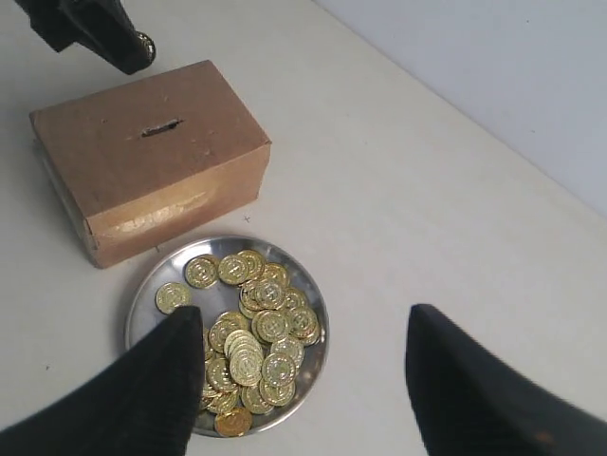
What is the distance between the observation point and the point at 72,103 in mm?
463

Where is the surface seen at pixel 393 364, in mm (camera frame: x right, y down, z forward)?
(96, 163, 495)

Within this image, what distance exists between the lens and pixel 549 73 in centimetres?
60.0

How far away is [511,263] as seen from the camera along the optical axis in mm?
593

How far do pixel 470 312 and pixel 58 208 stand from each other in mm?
478

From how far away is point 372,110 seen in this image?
69.1 cm

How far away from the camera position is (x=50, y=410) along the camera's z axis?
71 millimetres

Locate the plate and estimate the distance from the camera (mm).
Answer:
[143, 312], 469 mm

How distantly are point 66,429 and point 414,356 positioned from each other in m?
0.074

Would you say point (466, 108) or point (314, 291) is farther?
point (466, 108)

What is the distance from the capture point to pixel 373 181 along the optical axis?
0.620 meters

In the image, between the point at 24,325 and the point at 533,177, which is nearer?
the point at 24,325

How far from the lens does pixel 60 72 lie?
614 mm

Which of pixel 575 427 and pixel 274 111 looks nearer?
pixel 575 427

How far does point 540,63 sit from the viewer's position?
60.0 cm

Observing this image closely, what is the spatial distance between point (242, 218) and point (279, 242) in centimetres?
5.3

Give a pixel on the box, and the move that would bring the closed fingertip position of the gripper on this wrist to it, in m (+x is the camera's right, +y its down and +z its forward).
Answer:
[151, 171], offset (-0.143, -0.069, 0.319)

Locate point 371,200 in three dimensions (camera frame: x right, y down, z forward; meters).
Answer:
(0.090, -0.011, 0.603)

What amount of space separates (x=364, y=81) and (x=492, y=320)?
15.38 inches
